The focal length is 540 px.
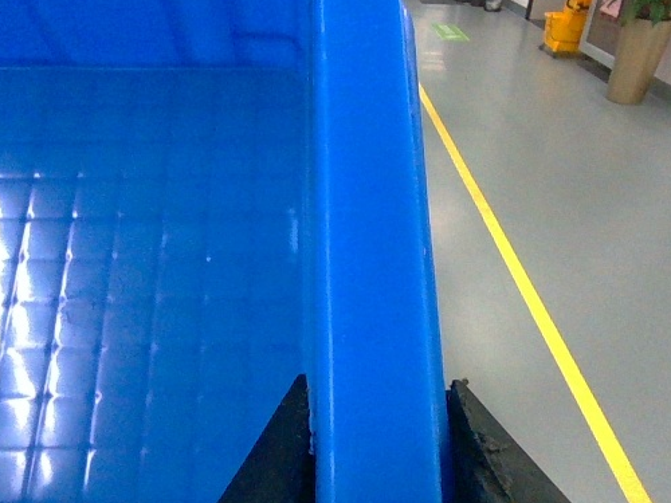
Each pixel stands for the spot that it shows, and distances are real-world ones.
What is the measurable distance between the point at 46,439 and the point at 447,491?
0.192 metres

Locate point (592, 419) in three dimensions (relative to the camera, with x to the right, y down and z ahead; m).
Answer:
(0.615, 0.403, 1.290)

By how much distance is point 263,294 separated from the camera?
236 millimetres

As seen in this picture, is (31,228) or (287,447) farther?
(31,228)

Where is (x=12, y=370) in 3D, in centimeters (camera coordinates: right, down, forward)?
(-13.8, 5.1, 22.5)

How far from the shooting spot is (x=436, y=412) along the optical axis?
0.248 feet

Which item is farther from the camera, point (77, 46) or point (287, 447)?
point (77, 46)

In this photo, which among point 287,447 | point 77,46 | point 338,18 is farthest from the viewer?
point 77,46

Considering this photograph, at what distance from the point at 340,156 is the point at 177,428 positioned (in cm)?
16.2

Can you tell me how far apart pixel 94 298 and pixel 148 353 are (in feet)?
0.125

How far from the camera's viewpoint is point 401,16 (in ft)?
0.323

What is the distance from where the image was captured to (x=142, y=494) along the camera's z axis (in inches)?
7.76

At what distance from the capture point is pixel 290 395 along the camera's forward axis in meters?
0.079

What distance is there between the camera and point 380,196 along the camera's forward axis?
8.5 cm

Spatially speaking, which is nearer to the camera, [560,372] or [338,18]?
[338,18]

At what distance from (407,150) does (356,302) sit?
0.027 metres

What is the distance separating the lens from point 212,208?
0.256 metres

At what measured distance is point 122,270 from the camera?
0.243 m

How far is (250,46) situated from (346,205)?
22.0cm

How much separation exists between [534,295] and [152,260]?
1.559 metres

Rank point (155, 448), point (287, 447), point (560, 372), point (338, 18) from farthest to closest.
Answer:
point (560, 372)
point (155, 448)
point (338, 18)
point (287, 447)

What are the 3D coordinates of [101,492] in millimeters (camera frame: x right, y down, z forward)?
(-90, 93, 201)

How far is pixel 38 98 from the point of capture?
0.273 m
